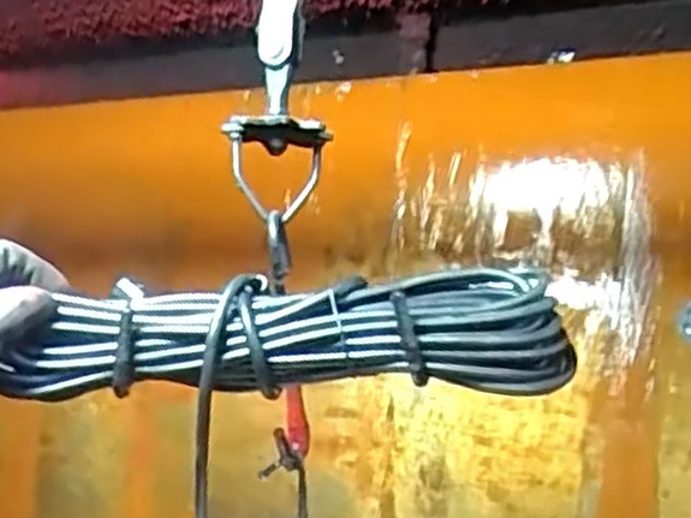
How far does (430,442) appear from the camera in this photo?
1.311 m

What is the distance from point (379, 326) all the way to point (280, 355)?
0.063 metres

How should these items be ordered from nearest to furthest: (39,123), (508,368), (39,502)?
1. (508,368)
2. (39,502)
3. (39,123)

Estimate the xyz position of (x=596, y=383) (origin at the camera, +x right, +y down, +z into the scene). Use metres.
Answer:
(0.348, 0.175, 1.264)

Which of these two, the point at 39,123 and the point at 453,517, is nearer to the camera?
the point at 453,517

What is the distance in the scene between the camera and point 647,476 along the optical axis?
4.030 feet

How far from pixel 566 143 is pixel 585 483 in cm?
51.6

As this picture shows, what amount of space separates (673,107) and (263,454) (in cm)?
76.7

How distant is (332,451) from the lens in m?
1.361

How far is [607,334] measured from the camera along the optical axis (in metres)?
1.271

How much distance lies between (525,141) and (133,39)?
2.394 feet

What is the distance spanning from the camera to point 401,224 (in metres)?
1.416

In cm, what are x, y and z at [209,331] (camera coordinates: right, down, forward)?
(-8.3, 4.4, 54.2)

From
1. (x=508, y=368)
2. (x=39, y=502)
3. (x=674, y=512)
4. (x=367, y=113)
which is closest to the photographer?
(x=508, y=368)

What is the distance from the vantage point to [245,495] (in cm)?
138.6

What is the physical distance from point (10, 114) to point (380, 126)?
817 millimetres

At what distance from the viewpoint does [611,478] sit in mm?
1243

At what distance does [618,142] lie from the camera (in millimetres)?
1379

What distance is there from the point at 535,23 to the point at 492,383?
110.3 centimetres

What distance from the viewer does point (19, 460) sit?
1.503 meters

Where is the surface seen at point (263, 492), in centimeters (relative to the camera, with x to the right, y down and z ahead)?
(-12.7, 36.2, 136.5)

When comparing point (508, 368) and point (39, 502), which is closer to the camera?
point (508, 368)

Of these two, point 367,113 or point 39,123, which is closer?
point 367,113
